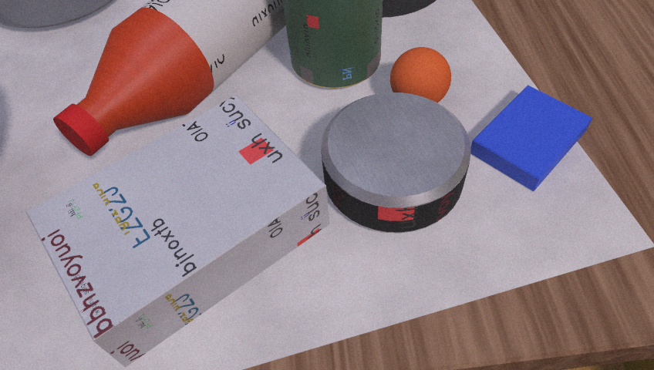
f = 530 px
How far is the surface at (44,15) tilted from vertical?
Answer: 90 degrees
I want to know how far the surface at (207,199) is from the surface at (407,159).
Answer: 0.11 meters
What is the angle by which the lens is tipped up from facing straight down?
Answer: 36 degrees
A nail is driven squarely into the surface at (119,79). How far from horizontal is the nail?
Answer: 54 degrees
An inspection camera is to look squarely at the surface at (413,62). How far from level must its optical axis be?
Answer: 66 degrees
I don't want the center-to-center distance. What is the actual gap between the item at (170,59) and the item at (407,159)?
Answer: 0.09 meters
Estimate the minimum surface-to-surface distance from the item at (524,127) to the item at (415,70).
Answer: 0.03 meters
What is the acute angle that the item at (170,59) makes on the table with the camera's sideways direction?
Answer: 55 degrees
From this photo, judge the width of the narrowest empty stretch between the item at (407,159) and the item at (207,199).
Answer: 0.01 meters
